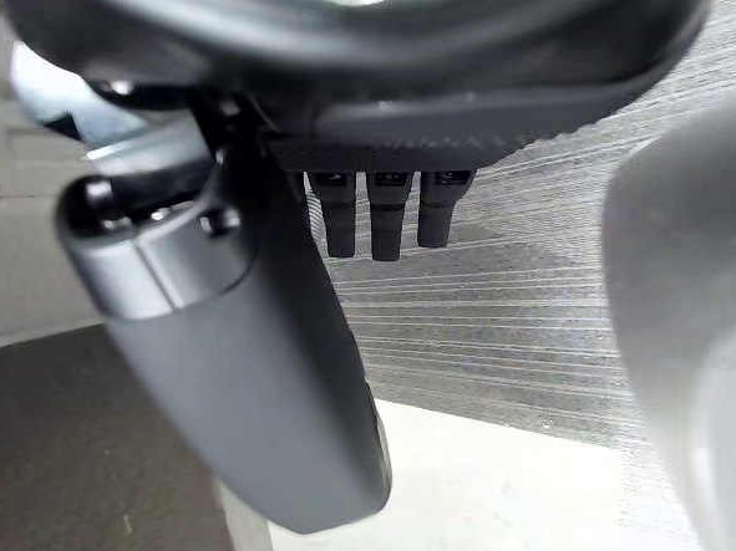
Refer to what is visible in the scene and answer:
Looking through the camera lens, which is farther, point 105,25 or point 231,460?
point 231,460

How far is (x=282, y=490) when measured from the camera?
74 millimetres

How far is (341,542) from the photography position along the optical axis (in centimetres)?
51.0

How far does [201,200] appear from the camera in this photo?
4.8cm

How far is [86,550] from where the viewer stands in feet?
0.475

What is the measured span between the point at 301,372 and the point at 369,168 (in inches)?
2.08

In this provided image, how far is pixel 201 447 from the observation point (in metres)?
0.067

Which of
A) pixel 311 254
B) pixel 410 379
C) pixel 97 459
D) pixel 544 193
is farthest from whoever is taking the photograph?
pixel 410 379

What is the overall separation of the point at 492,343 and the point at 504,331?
0.038 meters

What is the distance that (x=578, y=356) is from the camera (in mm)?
623

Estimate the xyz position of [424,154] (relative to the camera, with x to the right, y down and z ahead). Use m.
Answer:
(0.012, -0.026, 0.080)

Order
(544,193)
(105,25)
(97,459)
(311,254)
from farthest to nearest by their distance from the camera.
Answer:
1. (544,193)
2. (97,459)
3. (311,254)
4. (105,25)

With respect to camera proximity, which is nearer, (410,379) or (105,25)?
(105,25)

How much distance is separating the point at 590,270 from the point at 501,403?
30.9 cm

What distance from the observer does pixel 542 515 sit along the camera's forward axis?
50.8cm

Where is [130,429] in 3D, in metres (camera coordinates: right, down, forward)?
(-0.077, 0.050, 0.122)

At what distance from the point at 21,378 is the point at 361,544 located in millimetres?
500

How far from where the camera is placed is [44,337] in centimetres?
15.2

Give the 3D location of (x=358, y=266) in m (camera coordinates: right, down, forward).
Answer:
(-0.022, -0.019, 0.854)

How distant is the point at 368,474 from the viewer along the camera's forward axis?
81 millimetres

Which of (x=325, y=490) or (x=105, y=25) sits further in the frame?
(x=325, y=490)

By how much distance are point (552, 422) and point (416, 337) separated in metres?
0.294

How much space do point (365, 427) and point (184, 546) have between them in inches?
4.08
